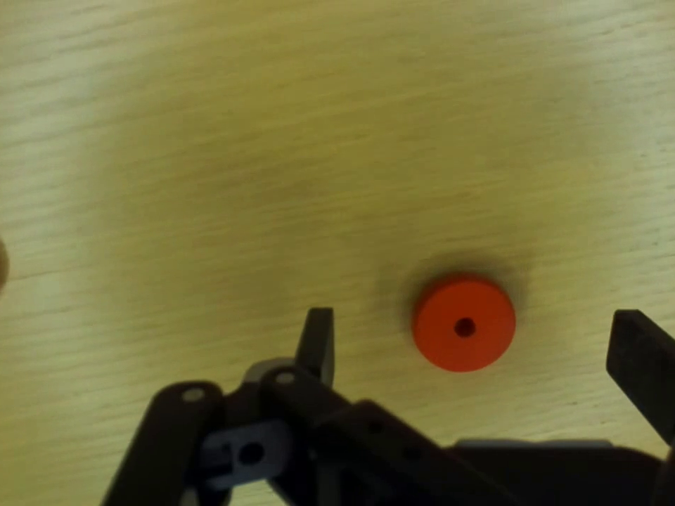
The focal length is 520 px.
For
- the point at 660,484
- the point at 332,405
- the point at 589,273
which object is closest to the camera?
the point at 660,484

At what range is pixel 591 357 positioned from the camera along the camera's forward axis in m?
0.192

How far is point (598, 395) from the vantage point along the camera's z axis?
197mm

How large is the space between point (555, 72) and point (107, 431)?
0.210 meters

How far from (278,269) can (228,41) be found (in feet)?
0.253

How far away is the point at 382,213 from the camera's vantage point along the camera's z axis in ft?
0.591

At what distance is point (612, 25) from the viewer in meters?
0.160

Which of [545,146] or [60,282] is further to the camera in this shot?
[60,282]

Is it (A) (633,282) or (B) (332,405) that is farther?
(A) (633,282)

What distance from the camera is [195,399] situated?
107mm

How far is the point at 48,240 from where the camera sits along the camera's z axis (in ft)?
0.615

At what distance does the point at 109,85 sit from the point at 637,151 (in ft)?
0.581

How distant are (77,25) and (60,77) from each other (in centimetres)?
1.7

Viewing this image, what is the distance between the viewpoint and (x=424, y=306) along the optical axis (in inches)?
7.05

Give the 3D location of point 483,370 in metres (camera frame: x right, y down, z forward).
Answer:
(0.056, 0.045, 0.195)

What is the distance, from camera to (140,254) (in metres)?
0.188

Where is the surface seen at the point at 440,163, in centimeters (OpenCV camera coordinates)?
(3.5, -3.1, 17.5)

